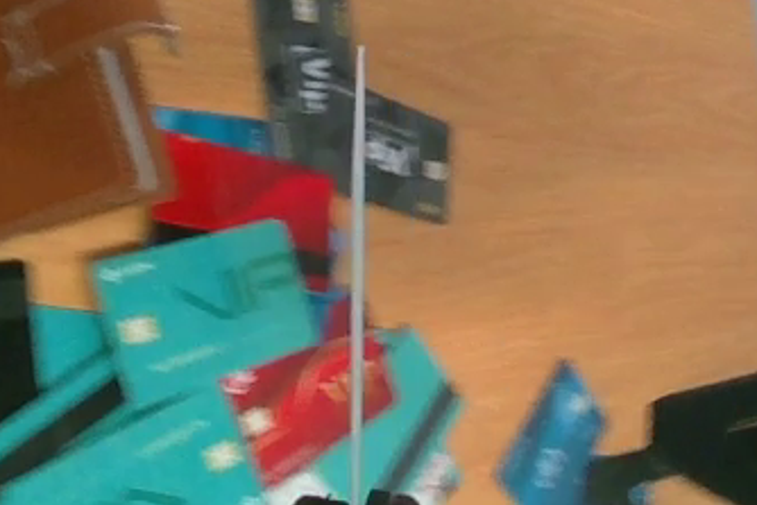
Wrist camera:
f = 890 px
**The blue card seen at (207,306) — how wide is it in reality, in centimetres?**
Roughly 5.2 cm.

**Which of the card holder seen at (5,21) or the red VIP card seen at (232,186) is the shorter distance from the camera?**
The card holder, it seems.

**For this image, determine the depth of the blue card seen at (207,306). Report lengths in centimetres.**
Around 33.8 cm.

